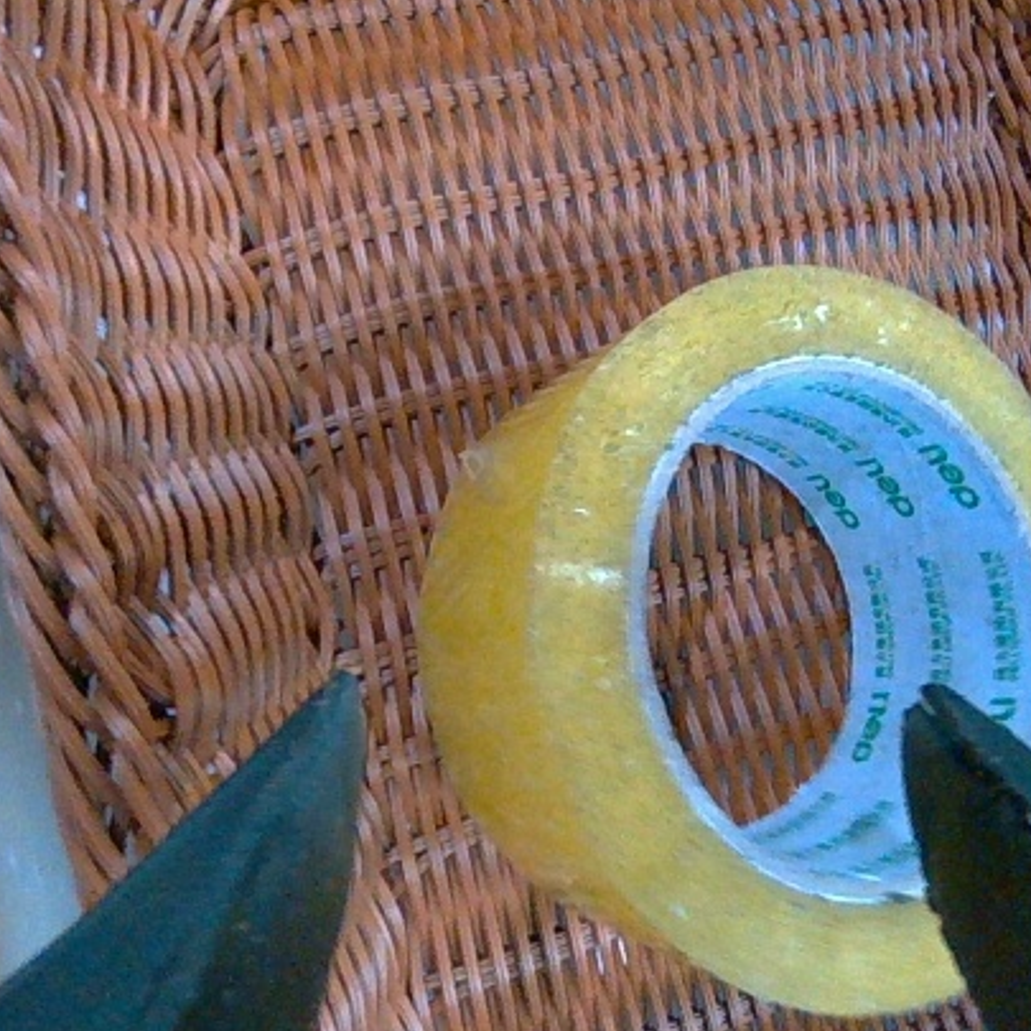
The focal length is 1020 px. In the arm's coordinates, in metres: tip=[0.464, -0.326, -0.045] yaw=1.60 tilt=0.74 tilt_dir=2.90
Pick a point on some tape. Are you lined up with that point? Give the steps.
Tape: pixel (561, 640)
Where the gripper would land, going straight down: (522, 705)
Offset right in the picture ≈ 0.004 m
Offset up in the picture ≈ 0.009 m
Picture right, in the arm's axes = (cos(yaw), sin(yaw)) = (cos(1.60), sin(1.60)) = (-0.029, 1.000)
Picture up, in the arm's axes = (-sin(yaw), cos(yaw)) = (-1.000, -0.029)
Move = offset right × picture right + offset up × picture up = 0.004 × (-0.029, 1.000) + 0.009 × (-1.000, -0.029) = (-0.009, 0.004) m
New position = tip + move = (0.464, -0.326) + (-0.009, 0.004) = (0.455, -0.322) m
Length of the move = √((-0.009)² + 0.004²) = 0.010 m
Lined up (within 0.02 m)? 0.010 < 0.02, so yes
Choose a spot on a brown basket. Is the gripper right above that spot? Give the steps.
Brown basket: pixel (482, 131)
Where the gripper would land, going straight down: (522, 705)
Offset right in the picture ≈ 0.002 m
Offset up in the picture ≈ 0.116 m
Picture right, in the arm's axes = (cos(yaw), sin(yaw)) = (cos(1.60), sin(1.60)) = (-0.029, 1.000)
Picture up, in the arm's axes = (-sin(yaw), cos(yaw)) = (-1.000, -0.029)
Move = offset right × picture right + offset up × picture up = 0.002 × (-0.029, 1.000) + 0.116 × (-1.000, -0.029) = (-0.116, -0.001) m
New position = tip + move = (0.464, -0.326) + (-0.116, -0.001) = (0.348, -0.327) m
Length of the move = √((-0.116)² + (-0.001)²) = 0.116 m
Lined up (within 0.02 m)? 0.116 ≥ 0.02, so no
